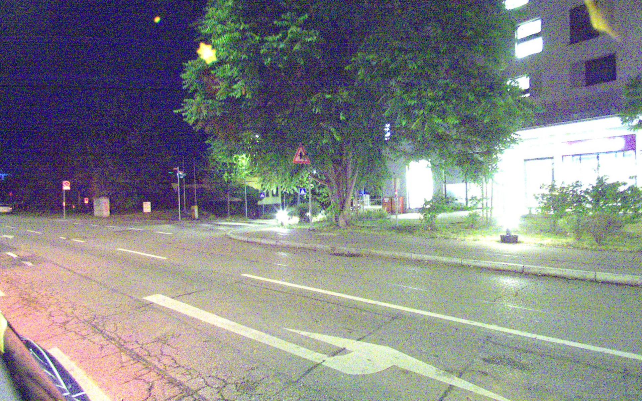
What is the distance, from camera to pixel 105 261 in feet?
26.8

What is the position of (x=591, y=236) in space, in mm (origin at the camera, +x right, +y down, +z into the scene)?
(7485, 988, 9059)

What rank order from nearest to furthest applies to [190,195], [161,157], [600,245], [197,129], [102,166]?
[600,245] < [197,129] < [102,166] < [161,157] < [190,195]

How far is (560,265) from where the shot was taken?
6.12 metres

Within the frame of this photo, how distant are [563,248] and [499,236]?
1.65 m

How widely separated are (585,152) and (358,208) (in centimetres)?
1174

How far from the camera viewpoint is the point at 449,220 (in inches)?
603

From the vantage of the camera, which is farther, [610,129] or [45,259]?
[610,129]

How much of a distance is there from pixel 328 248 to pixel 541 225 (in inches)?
318

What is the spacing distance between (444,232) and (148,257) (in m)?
8.78

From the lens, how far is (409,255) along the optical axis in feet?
25.2

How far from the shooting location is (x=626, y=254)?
664 centimetres

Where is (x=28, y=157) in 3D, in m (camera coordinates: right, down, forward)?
(-38.39, -5.38, 44.60)

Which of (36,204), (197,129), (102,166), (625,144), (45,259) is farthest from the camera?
(36,204)

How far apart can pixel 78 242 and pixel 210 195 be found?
88.7 ft

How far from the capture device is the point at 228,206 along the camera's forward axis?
3178cm

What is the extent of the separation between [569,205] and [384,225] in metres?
6.30

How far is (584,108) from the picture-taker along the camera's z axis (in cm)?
1668

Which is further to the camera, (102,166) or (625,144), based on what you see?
(102,166)

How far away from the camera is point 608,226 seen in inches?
301

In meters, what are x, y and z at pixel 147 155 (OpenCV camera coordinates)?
(-16.28, -4.14, 32.19)

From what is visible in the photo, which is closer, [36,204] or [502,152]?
[502,152]

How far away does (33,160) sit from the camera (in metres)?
45.4
